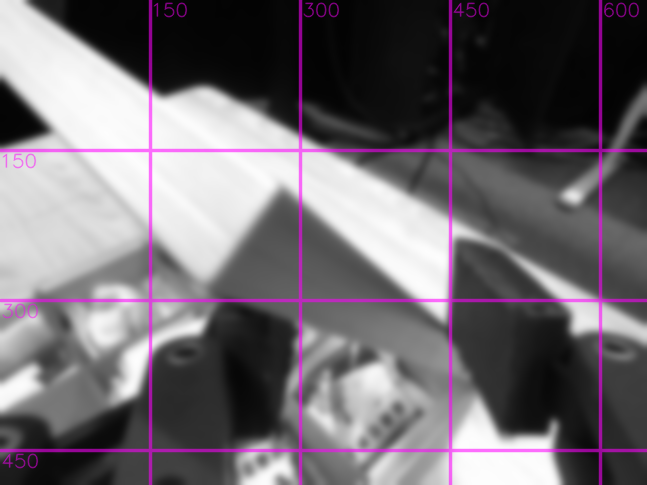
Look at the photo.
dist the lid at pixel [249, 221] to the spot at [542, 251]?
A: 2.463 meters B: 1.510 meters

B

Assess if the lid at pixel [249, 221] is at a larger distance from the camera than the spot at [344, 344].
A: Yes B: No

B

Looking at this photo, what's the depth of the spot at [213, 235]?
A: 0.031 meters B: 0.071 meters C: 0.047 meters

C

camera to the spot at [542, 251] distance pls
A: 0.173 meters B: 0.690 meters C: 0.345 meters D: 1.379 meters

D

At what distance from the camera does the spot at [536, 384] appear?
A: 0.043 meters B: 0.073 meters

B

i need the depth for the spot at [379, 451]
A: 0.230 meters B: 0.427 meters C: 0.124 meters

A

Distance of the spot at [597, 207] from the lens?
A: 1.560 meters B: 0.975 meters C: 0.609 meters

A

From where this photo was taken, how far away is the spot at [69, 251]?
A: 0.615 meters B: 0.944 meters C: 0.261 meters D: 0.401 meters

D

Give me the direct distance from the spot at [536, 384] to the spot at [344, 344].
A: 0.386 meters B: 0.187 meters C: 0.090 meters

B

